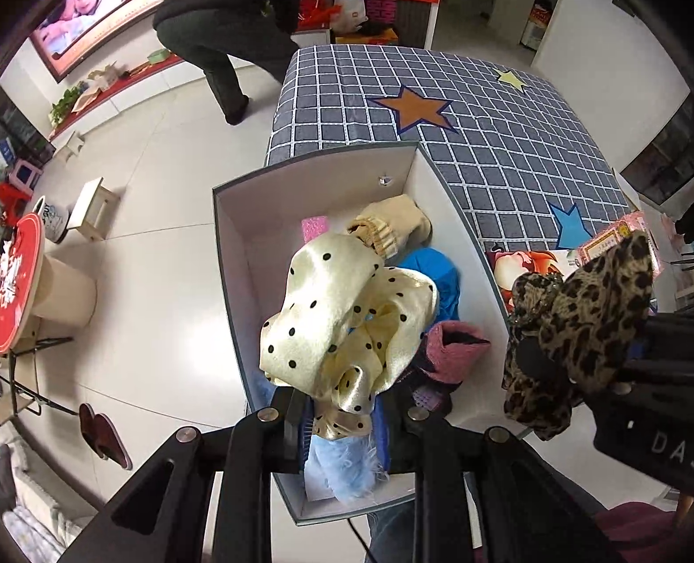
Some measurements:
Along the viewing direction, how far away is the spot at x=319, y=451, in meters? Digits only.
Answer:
0.162
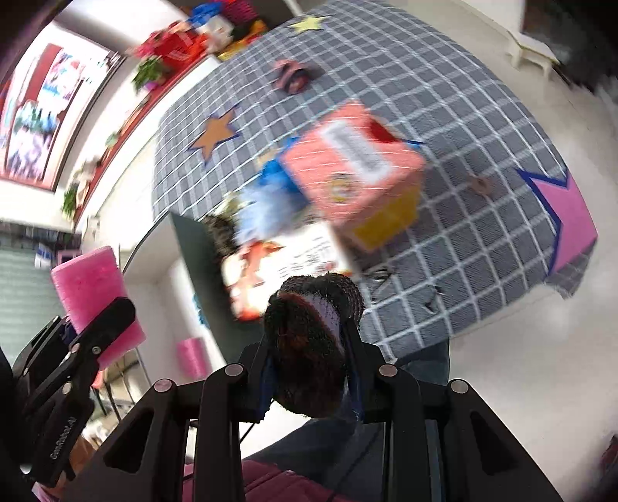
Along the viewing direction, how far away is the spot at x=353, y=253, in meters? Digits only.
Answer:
0.281
